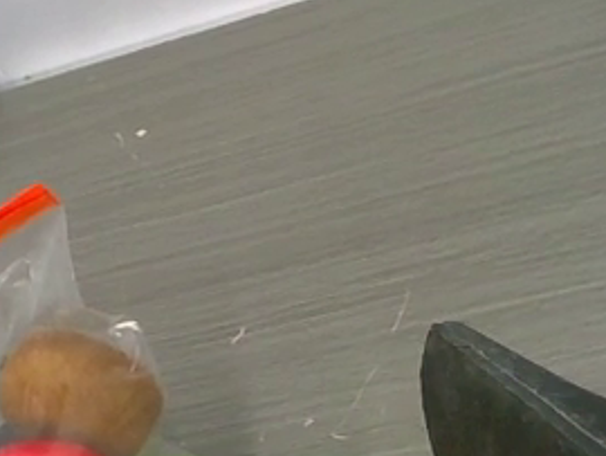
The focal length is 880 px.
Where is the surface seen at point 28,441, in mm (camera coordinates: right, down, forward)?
(-105, 82, 327)

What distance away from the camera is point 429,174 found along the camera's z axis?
555 mm

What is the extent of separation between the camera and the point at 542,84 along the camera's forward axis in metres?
0.583

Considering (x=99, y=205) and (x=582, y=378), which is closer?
(x=582, y=378)

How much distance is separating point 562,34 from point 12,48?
439 millimetres

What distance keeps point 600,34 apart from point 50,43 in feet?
1.413

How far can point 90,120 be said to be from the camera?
0.672m

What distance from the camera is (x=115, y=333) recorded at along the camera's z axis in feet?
1.152

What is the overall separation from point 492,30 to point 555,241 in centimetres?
19.0

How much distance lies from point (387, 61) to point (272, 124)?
9.2 centimetres

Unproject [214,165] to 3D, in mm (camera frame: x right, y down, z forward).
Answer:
(-62, -43, 605)

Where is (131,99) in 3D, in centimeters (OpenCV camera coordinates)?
(-13.4, -10.0, 67.7)

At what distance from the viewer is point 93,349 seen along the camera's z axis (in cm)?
34.4

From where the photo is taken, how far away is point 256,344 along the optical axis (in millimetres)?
500

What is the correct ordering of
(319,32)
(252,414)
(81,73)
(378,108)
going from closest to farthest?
(252,414)
(378,108)
(319,32)
(81,73)

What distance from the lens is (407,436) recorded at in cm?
44.4

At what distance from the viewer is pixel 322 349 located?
19.21 inches

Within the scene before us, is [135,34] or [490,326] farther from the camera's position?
[135,34]

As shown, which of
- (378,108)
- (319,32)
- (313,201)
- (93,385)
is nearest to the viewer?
(93,385)

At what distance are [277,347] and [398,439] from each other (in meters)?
0.088

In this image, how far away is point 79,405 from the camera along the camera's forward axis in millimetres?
335

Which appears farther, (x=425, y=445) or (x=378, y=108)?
(x=378, y=108)

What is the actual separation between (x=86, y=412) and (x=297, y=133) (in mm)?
314
